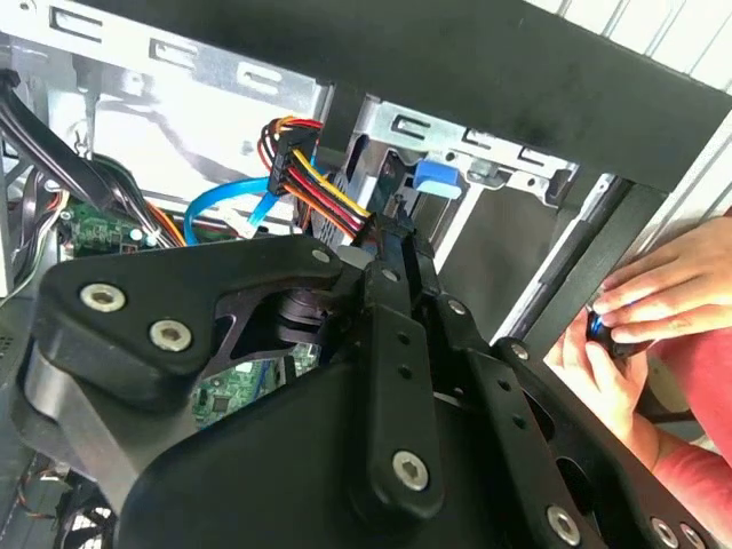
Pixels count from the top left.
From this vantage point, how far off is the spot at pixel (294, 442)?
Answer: 70 millimetres
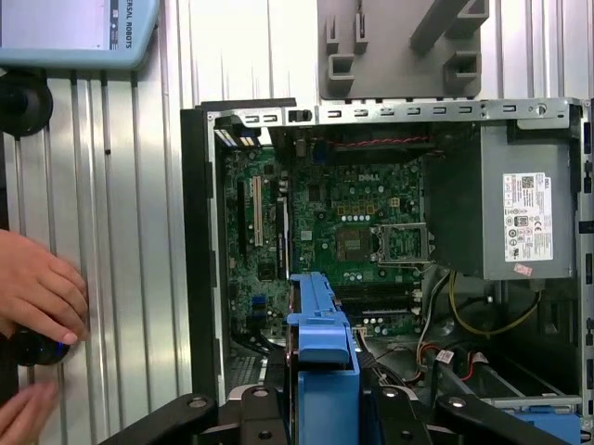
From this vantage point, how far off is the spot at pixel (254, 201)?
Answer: 454 millimetres
